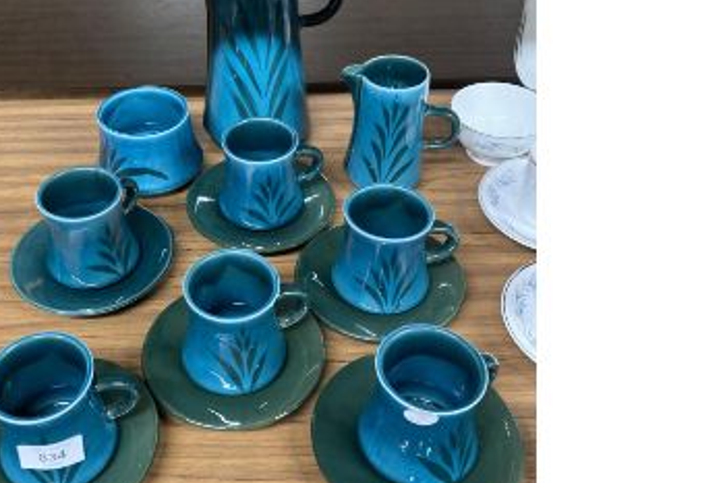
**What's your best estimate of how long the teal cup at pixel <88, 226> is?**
My estimate is 10.1 cm.

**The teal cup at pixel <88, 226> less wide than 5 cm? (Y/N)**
N

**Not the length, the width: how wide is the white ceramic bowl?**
Approximately 8.8 cm.

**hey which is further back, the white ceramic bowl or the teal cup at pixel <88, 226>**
The white ceramic bowl lies farther out.

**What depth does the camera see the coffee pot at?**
The camera is 109.9 cm from the coffee pot.

